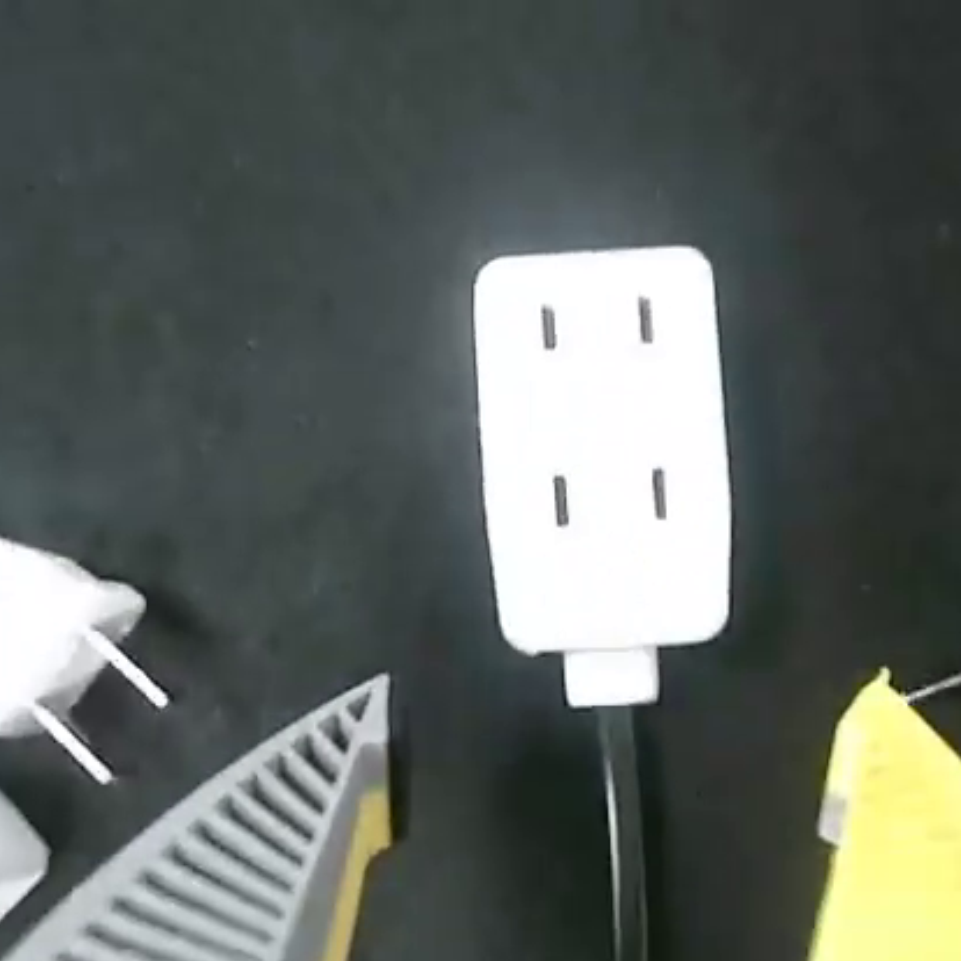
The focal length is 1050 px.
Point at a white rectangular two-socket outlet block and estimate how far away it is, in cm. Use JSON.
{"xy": [602, 453], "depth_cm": 13.0}
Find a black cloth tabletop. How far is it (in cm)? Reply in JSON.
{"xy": [945, 189], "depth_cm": 14.9}
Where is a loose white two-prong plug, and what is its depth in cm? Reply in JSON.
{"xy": [10, 625], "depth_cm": 13.5}
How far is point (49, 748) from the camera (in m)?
0.146
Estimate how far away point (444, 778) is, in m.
0.144
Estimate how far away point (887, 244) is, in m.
0.148
